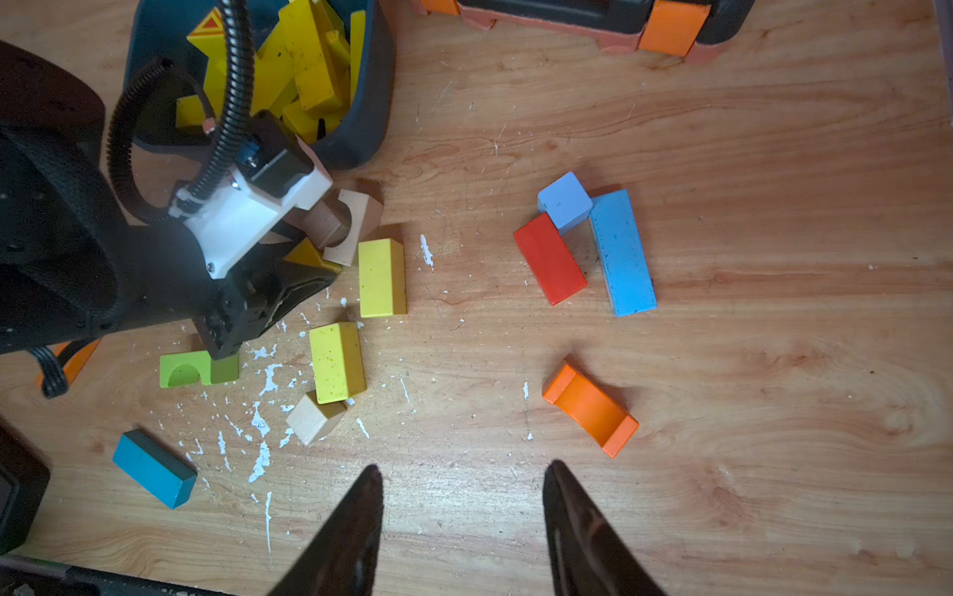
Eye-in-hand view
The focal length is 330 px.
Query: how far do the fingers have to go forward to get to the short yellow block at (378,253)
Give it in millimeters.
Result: 197 mm more.
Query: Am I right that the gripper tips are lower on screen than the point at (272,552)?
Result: No.
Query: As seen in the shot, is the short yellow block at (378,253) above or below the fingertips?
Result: In the shot, the short yellow block at (378,253) is above the fingertips.
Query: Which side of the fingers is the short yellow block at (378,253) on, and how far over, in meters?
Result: About 0.08 m left.
